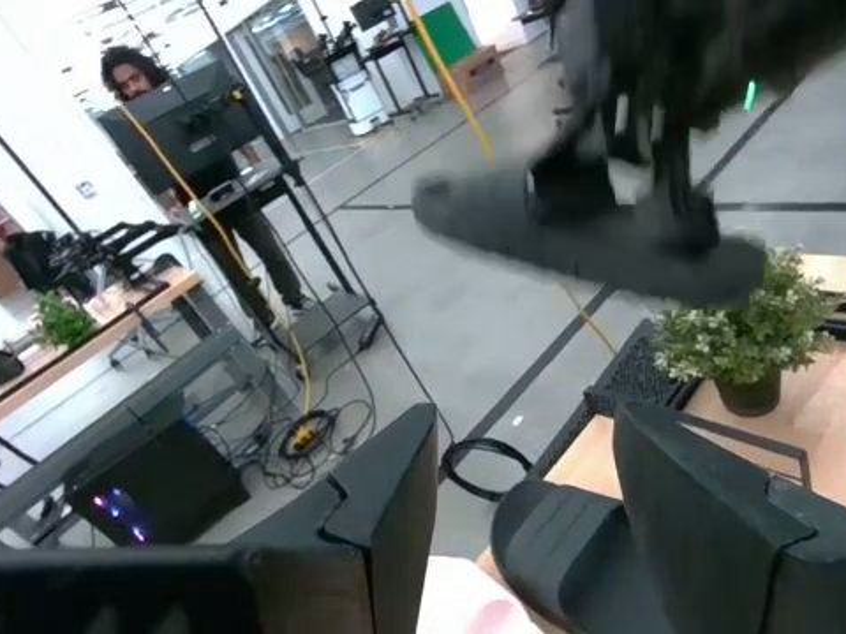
Left or right of the claw is the slide @ (x=589, y=238)?
Answer: right
